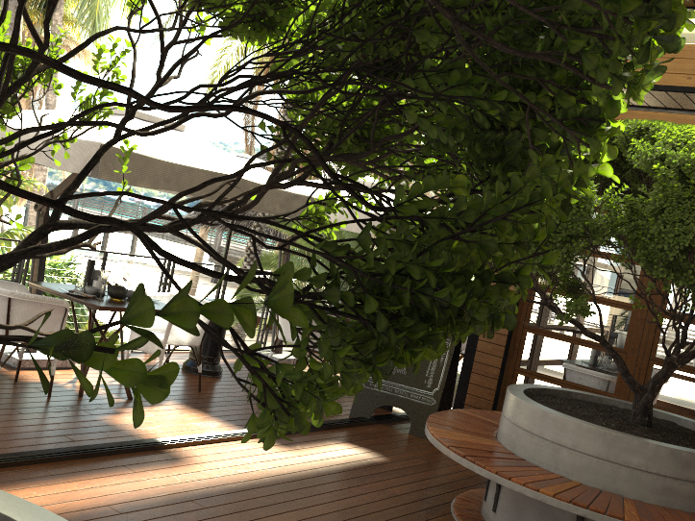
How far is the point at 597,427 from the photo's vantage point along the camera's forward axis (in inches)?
193

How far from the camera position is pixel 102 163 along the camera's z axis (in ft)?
16.9

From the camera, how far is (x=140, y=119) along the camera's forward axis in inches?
254

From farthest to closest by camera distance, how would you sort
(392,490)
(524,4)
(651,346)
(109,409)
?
(651,346)
(109,409)
(392,490)
(524,4)

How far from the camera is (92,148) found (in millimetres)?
5152

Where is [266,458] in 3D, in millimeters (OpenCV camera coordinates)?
(-560, 1366, 5900)

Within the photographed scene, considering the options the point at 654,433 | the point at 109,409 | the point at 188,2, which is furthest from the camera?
the point at 109,409

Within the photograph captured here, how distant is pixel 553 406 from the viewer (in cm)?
550

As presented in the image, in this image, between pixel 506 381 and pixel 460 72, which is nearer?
pixel 460 72

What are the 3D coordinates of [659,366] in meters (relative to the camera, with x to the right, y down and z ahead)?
(2.97, 1.01, 8.22)

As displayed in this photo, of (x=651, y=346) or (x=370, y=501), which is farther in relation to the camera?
(x=651, y=346)

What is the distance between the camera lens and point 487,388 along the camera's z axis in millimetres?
9032

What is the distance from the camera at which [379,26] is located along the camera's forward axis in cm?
143

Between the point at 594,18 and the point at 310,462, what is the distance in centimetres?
536

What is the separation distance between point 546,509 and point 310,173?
396 centimetres

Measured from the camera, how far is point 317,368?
3.65 feet

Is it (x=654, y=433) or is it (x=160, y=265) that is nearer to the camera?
(x=160, y=265)

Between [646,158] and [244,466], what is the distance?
3.12 metres

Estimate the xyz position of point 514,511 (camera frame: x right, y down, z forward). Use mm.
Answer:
(1003, 1510, 5180)

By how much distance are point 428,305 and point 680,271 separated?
3669mm

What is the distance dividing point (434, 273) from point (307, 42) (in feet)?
2.06

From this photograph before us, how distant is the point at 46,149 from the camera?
17.8 ft

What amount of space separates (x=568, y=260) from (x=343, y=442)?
118 inches
